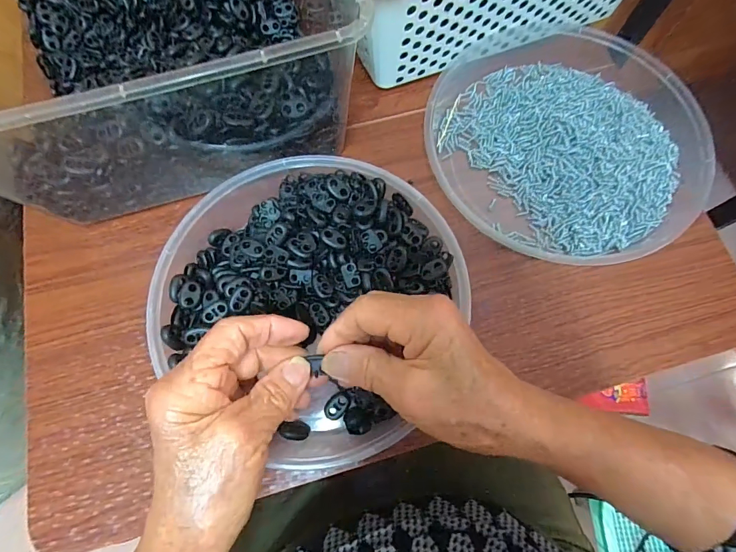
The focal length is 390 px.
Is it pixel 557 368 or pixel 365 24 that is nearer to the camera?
pixel 365 24

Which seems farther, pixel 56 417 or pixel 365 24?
pixel 56 417

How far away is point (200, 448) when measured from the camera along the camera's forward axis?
17.2cm

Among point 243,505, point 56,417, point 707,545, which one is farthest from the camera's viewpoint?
point 56,417

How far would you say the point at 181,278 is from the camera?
29.7 cm

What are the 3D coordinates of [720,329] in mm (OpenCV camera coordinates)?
(283, 43, 315)

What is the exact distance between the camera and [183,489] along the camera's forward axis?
169 millimetres

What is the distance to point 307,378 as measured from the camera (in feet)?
0.731

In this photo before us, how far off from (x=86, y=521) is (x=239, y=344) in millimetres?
205

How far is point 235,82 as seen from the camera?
288mm

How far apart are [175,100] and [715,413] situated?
1.145 metres

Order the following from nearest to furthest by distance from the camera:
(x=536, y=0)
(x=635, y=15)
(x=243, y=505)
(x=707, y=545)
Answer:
(x=243, y=505)
(x=707, y=545)
(x=536, y=0)
(x=635, y=15)

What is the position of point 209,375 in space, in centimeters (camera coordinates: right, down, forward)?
(-7.3, 4.6, 18.2)

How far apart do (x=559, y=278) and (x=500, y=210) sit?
0.252ft

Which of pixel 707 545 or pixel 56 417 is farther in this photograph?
pixel 56 417

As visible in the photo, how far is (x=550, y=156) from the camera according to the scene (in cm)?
34.2

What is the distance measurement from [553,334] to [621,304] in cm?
6.7

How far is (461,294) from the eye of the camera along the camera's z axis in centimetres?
28.5

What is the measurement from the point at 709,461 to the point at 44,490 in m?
0.419

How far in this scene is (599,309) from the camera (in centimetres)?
32.5

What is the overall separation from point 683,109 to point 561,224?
5.94 inches

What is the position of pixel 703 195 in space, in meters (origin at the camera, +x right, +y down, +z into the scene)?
(0.271, -0.065, 0.318)

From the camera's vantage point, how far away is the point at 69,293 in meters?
0.320
